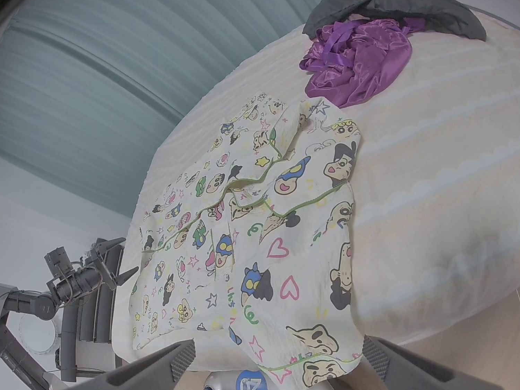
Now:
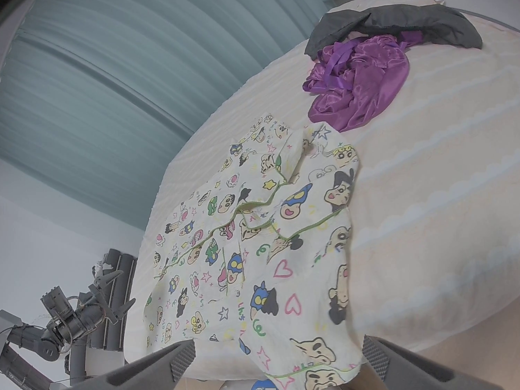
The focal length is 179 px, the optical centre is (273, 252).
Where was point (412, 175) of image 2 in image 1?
[418, 151]
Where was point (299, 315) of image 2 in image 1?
[296, 300]
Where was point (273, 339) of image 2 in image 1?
[267, 327]
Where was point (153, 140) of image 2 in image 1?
[142, 125]
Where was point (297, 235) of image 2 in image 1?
[294, 212]
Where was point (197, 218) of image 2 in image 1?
[184, 200]
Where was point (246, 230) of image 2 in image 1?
[236, 209]
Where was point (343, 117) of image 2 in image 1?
[343, 92]
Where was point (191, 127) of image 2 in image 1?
[182, 111]
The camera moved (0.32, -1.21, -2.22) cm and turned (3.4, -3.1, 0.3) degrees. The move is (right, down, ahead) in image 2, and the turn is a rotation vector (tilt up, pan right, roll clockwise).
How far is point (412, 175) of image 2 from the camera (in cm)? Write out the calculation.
Match in image 1: (418, 151)
Lens distortion: too large to triangulate
Depth by eye ~ 16.0 cm
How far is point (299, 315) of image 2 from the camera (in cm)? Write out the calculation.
Match in image 1: (296, 300)
Lens distortion: small
Corrected for the turn = (296, 300) rotated by (-3.4, 3.1, -0.3) degrees = (307, 312)
Shift in x = 307 - 299 = 8 px, too small to triangulate
Depth by eye ~ 17.9 cm
